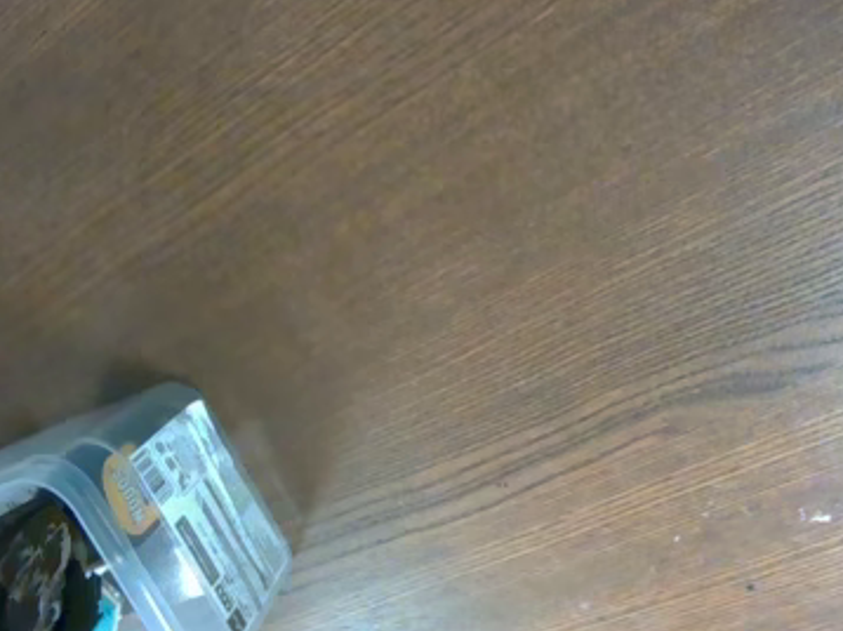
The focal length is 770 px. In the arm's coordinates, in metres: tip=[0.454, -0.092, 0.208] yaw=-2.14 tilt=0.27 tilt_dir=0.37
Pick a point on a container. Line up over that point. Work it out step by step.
Container: pixel (137, 462)
Going straight down, the gripper lands at: (562, 211)
Offset right in the picture ≈ -0.152 m
Offset up in the picture ≈ -0.093 m
Picture right, in the arm's axes = (cos(yaw), sin(yaw)) = (cos(-2.14), sin(-2.14)) = (-0.539, -0.842)
Picture up, in the arm's axes = (-sin(yaw), cos(yaw)) = (0.842, -0.539)
Move = offset right · picture right + offset up · picture up = -0.152 · (-0.539, -0.842) + (-0.093) · (0.842, -0.539) = (0.004, 0.178) m
New position = tip + move = (0.454, -0.092) + (0.004, 0.178) = (0.458, 0.086) m
Distance to move = √(0.004² + 0.178²) = 0.178 m
Lined up to begin with (within 0.02 m)? 0.178 ≥ 0.02, so no
